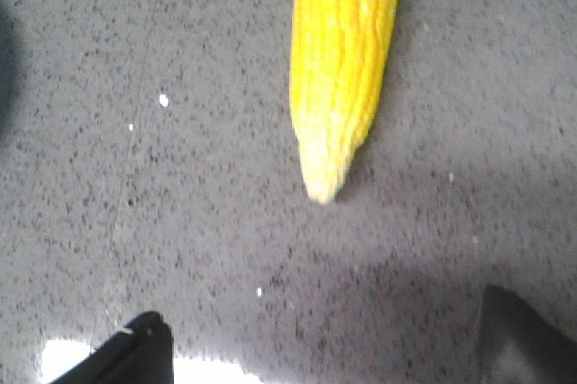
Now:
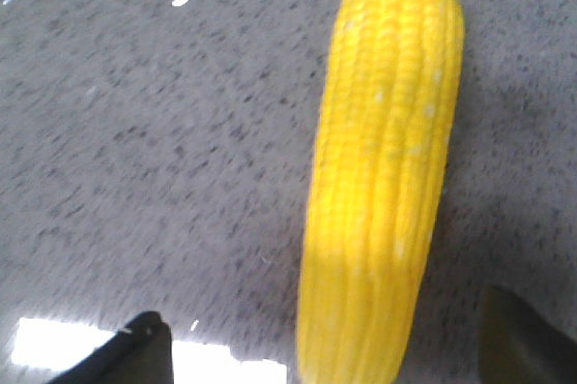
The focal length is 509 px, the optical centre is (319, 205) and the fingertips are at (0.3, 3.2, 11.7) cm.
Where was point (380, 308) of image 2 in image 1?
[351, 52]
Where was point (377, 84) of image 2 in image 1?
out of view
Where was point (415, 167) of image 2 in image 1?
out of view
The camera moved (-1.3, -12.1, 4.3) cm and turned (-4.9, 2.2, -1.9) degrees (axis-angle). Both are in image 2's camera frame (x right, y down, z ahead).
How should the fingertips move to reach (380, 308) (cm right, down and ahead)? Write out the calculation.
Match in image 1: (351, 52)
Lens distortion: small
With the camera's turn undone = (351, 52) rotated by (4.9, -2.2, 1.9) degrees = (338, 4)
Shift in y = 4 − 308 = -304 px
Pixels from centre = 4 − 205 = -201 px
Depth = (focal length × move down − pixels from centre × move ahead) ÷ shift = (509 × (-12.1) − (-201) × 4.3) ÷ (-304) = (-6158.9 − (-864.3)) ÷ (-304) = -5294.6 ÷ (-304) = 17.4 cm
Right of the camera = (x − centre x) × depth ÷ focal length = (380 − 319) × 17.4 ÷ 509 = 2.1 cm
Down from the camera = (y − centre y) × depth ÷ focal length = (308 − 205) × 17.4 ÷ 509 = 3.5 cm
Offset = (right, down, depth) − fingertips = (2.1, 3.5, 17.4) − (0.3, 3.2, 11.7) = (1.8, 0.3, 5.7) cm
Would closing now pinch that exact spot? no
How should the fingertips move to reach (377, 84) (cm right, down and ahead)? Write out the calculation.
Match in image 1: out of view, so can't triangulate
Estimated depth ≈ 17.9 cm
Right of the camera = (x − centre x) × depth ÷ focal length = (377 − 319) × 17.9 ÷ 509 = 2.0 cm
Down from the camera = (y − centre y) × depth ÷ focal length = (84 − 205) × 17.9 ÷ 509 = -4.3 cm
Offset = (right, down, depth) − fingertips = (2.0, -4.3, 17.9) − (0.3, 3.2, 11.7) = (1.7, -7.5, 6.2) cm
Would closing now pinch that exact spot? no
